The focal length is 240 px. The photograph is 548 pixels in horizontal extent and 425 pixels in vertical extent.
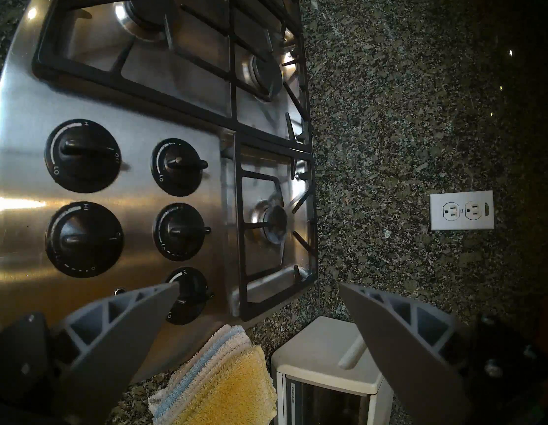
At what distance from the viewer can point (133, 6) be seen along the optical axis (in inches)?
8.92

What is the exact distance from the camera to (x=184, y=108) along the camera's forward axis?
266mm

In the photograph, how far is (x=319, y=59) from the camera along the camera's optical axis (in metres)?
0.57

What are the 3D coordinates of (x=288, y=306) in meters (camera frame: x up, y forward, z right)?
(-0.191, 0.478, 0.031)

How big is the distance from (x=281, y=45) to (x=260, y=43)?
8.6 centimetres

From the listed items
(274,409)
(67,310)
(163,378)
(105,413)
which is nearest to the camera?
(105,413)

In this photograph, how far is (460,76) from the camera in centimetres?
40.4

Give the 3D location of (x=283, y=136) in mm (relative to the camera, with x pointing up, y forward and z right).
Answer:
(144, 454, 19)

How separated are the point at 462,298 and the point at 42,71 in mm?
676

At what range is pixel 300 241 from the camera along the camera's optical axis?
486 millimetres

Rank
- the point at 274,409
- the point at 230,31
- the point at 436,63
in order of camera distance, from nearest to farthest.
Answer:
the point at 274,409 → the point at 230,31 → the point at 436,63

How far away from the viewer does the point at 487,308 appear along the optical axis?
37.8 centimetres

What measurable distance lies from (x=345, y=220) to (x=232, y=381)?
412mm

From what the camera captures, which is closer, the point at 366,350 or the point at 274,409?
the point at 274,409

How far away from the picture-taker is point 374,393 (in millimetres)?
314

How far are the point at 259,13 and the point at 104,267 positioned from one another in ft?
1.61

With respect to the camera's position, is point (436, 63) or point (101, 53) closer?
point (101, 53)

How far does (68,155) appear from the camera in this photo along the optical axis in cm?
17.9

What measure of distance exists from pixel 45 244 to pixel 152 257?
102 millimetres

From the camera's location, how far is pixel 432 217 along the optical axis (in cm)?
44.5

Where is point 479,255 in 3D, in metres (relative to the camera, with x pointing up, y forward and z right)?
(-0.075, 0.394, 0.377)

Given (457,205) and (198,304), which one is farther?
(457,205)

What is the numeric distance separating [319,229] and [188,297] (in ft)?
1.27
